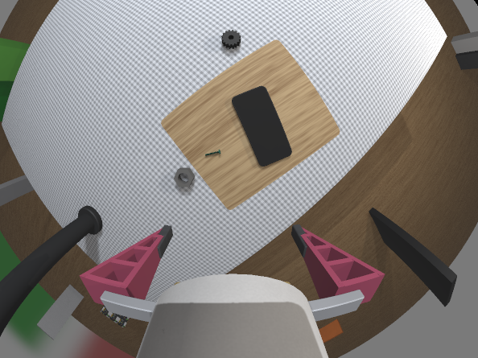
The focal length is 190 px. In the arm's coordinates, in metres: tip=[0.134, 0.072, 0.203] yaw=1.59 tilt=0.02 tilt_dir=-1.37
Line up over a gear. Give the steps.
Gear: pixel (228, 36)
Going straight down, the gripper lands at: (234, 161)
Offset right in the image ≈ -0.007 m
Offset up in the image ≈ 0.270 m
Image right, in the arm's axes = (cos(yaw), sin(yaw)) = (cos(1.59), sin(1.59)) = (-0.019, 1.000)
Image up, in the arm's axes = (-sin(yaw), cos(yaw)) = (-1.000, -0.019)
Move = offset right × image right + offset up × image up = -0.007 × (-0.019, 1.000) + 0.270 × (-1.000, -0.019) = (-0.270, -0.012) m
New position = tip + move = (0.134, 0.072) + (-0.270, -0.012) = (-0.136, 0.060) m
Length of the move = √((-0.270)² + (-0.012)²) = 0.270 m
Lined up before the move (within 0.02 m)? 0.270 ≥ 0.02, so no
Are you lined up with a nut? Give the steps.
Nut: pixel (179, 179)
Going straight down, the gripper lands at: (234, 161)
Offset right in the image ≈ -0.120 m
Offset up in the image ≈ -0.037 m
Image right, in the arm's axes = (cos(yaw), sin(yaw)) = (cos(1.59), sin(1.59)) = (-0.019, 1.000)
Image up, in the arm's axes = (-sin(yaw), cos(yaw)) = (-1.000, -0.019)
Move = offset right × image right + offset up × image up = -0.120 × (-0.019, 1.000) + (-0.037) × (-1.000, -0.019) = (0.039, -0.119) m
New position = tip + move = (0.134, 0.072) + (0.039, -0.119) = (0.173, -0.047) m
Length of the move = √(0.039² + (-0.119)²) = 0.125 m
Lined up (within 0.02 m)? 0.125 ≥ 0.02, so no
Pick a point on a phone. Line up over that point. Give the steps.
Phone: pixel (262, 125)
Going straight down, the gripper lands at: (234, 161)
Offset right in the image ≈ 0.058 m
Offset up in the image ≈ 0.076 m
Image right, in the arm's axes = (cos(yaw), sin(yaw)) = (cos(1.59), sin(1.59)) = (-0.019, 1.000)
Image up, in the arm's axes = (-sin(yaw), cos(yaw)) = (-1.000, -0.019)
Move = offset right × image right + offset up × image up = 0.058 × (-0.019, 1.000) + 0.076 × (-1.000, -0.019) = (-0.077, 0.057) m
New position = tip + move = (0.134, 0.072) + (-0.077, 0.057) = (0.057, 0.129) m
Length of the move = √((-0.077)² + 0.057²) = 0.096 m
Lined up before the move (within 0.02 m)? 0.096 ≥ 0.02, so no
